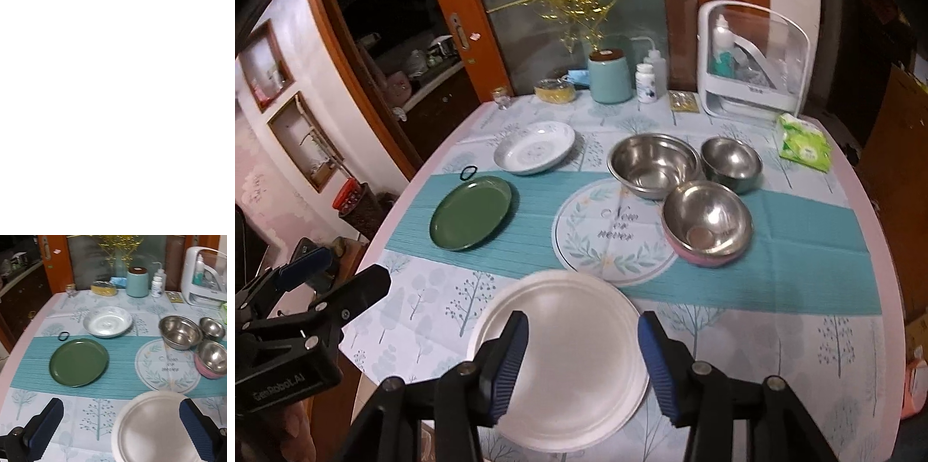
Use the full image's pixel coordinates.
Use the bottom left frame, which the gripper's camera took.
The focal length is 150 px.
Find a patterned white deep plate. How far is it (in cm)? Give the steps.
Pixel: (108, 321)
Opposite edges: (83, 326), (132, 317)
Size in the image = √((132 − 83)² + (326 − 317)²) = 50 px
True size ≈ 17.7 cm
Depth = focal length × true size / size in the image = 150 × 17.7 / 50 = 53.1 cm
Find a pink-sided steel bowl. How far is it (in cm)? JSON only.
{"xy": [213, 359], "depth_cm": 38.1}
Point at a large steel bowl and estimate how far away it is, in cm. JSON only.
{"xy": [180, 332], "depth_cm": 49.3}
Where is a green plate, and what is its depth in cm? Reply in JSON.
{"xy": [78, 361], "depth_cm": 42.8}
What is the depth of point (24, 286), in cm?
128.0
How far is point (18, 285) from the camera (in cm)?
117.8
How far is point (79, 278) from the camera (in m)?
0.728
